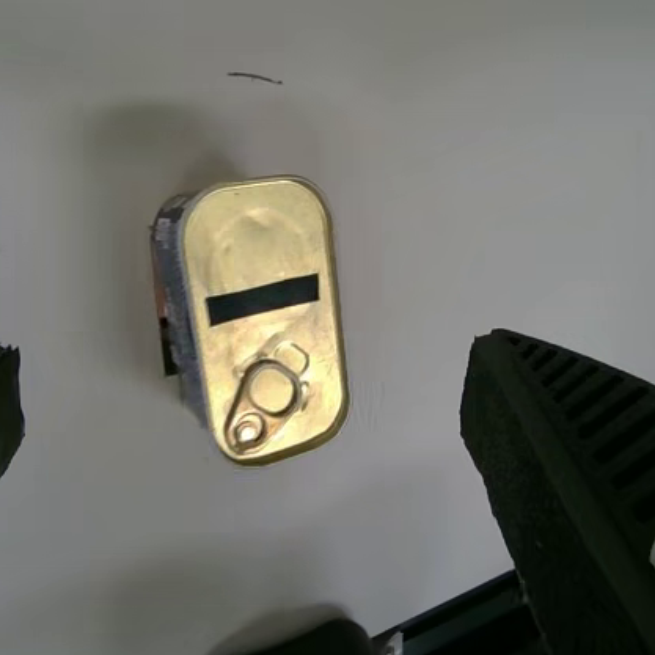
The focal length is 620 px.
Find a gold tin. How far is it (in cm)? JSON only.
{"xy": [255, 236], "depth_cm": 19.9}
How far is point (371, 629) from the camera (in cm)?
31.1
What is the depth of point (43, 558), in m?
0.233
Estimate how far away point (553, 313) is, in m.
0.342
